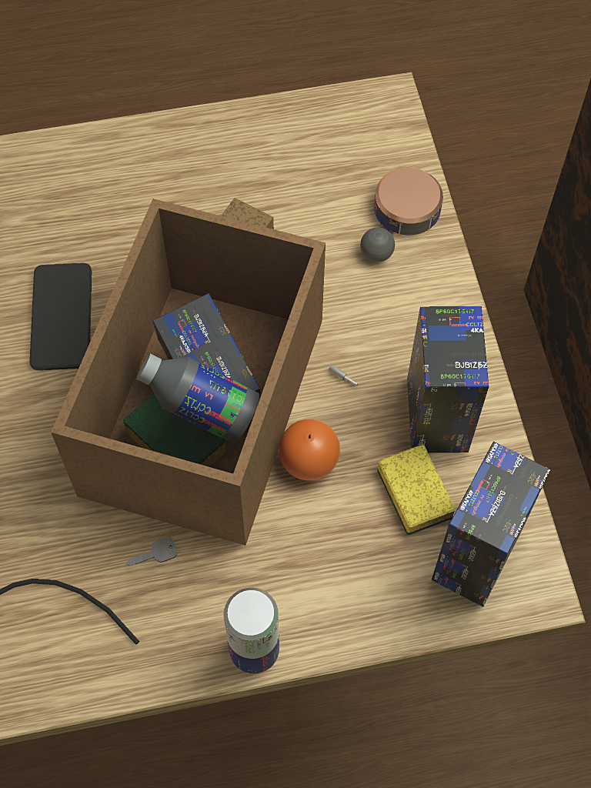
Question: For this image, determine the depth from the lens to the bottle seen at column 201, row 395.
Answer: Approximately 126 cm

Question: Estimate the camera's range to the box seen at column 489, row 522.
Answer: Approximately 120 cm

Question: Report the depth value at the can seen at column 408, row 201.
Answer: Approximately 153 cm

